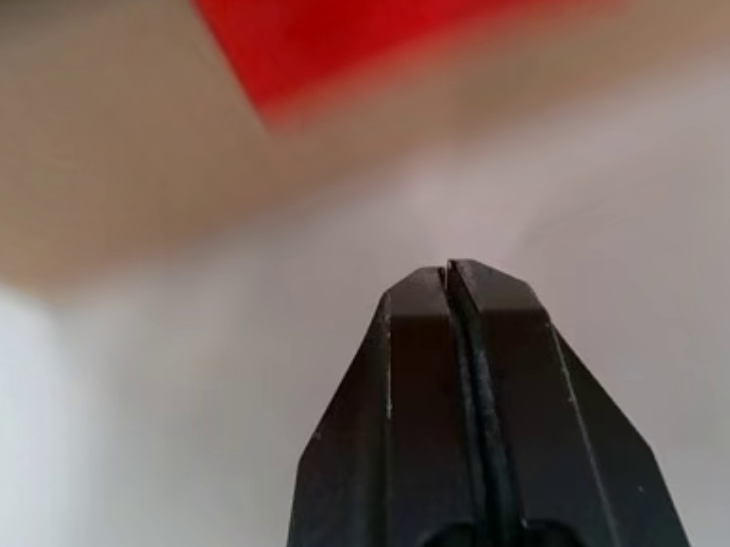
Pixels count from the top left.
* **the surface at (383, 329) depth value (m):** 0.074
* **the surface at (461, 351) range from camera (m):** 0.072
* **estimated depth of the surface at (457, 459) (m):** 0.061
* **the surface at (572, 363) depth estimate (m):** 0.070
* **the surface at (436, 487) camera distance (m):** 0.059
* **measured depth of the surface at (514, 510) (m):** 0.058
